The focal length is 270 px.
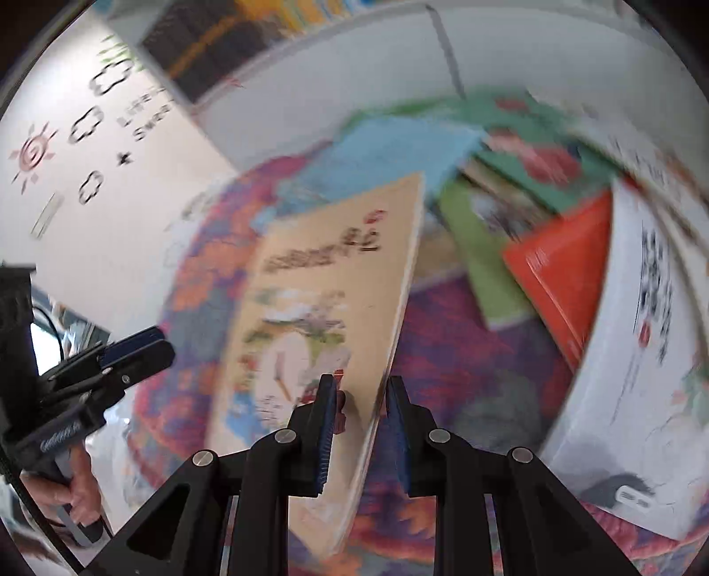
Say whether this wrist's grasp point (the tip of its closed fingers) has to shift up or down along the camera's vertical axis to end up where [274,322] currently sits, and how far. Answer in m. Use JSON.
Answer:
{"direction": "up", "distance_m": 0.030}

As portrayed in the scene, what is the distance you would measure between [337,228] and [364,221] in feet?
0.078

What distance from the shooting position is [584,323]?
12.6 cm

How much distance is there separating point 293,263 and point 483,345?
152 mm

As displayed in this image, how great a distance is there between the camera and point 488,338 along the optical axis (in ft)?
0.526

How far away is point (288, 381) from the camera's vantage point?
0.166 m

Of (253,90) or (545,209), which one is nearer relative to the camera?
(545,209)

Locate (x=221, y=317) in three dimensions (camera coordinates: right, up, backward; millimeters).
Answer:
(-144, -4, -268)

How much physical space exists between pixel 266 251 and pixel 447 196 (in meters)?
0.173

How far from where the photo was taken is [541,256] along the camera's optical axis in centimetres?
15.4

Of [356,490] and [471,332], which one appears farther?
[471,332]

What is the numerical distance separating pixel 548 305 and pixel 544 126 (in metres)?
0.222

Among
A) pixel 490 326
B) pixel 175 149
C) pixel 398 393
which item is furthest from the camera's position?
pixel 175 149

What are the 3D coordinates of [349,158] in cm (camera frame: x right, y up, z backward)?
(-0.9, 17.7, -27.7)

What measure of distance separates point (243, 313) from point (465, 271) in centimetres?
18.5

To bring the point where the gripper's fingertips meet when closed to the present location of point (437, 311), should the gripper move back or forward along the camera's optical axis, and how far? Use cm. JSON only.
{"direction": "forward", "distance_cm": 5.3}

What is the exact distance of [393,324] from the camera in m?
0.137

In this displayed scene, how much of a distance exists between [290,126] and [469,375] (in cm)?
52.0

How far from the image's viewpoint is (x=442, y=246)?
19.7cm

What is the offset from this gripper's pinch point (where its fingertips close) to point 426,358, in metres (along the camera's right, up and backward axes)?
(0.044, 0.008, -0.042)

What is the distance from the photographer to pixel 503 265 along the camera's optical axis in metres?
0.171

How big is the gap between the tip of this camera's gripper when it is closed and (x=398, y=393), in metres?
0.029

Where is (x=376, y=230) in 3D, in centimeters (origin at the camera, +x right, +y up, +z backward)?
(1.3, 5.5, -17.3)

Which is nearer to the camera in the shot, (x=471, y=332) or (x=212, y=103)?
(x=471, y=332)

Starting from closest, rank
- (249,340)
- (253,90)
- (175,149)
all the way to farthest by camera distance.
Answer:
(249,340), (253,90), (175,149)

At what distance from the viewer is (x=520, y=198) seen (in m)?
0.177

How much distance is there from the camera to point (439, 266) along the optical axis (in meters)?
0.192
